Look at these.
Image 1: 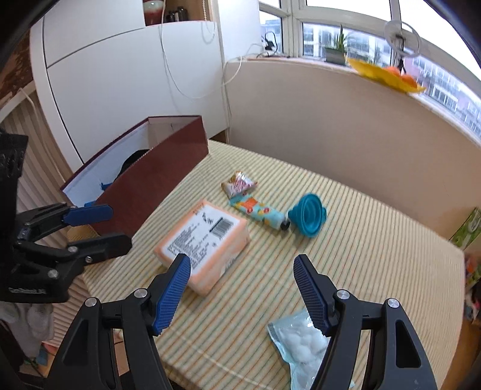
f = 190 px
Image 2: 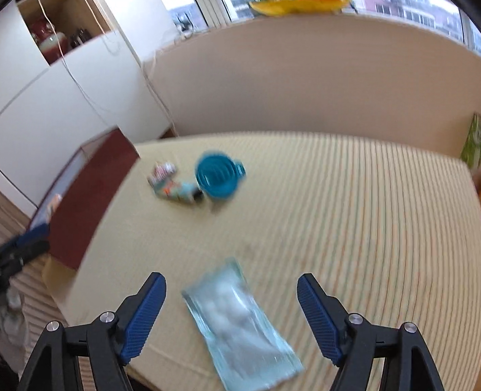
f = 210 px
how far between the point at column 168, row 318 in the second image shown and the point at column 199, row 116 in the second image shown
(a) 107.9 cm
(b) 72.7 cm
b
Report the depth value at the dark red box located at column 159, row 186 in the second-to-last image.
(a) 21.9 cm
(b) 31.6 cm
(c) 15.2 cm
b
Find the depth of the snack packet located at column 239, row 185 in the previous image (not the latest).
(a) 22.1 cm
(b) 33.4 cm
b
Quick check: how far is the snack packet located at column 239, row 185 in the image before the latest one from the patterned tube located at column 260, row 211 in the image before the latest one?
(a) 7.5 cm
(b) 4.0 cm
a
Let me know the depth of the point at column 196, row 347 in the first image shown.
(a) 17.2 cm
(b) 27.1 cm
a
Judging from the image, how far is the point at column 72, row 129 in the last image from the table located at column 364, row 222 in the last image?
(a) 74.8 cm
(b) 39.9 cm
a
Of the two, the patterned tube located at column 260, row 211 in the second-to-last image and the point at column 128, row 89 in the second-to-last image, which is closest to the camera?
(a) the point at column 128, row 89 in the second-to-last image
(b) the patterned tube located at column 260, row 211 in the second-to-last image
b
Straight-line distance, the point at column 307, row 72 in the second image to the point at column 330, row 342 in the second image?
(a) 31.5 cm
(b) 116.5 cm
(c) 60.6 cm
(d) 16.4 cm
c
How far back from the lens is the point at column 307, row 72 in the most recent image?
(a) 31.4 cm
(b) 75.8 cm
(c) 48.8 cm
c
